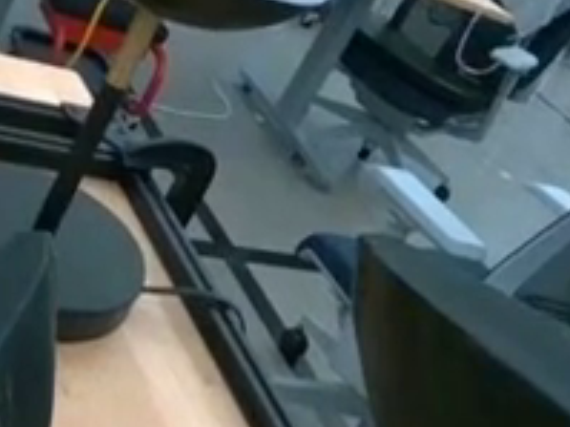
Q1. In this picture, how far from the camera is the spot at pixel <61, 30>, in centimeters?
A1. 243.0

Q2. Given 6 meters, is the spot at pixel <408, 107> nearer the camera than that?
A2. yes

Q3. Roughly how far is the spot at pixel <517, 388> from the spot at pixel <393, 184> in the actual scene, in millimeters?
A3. 1584

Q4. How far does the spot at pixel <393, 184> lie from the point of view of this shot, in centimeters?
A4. 165.1

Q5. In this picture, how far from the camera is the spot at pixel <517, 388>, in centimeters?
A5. 7.6

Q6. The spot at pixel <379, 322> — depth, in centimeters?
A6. 10.1

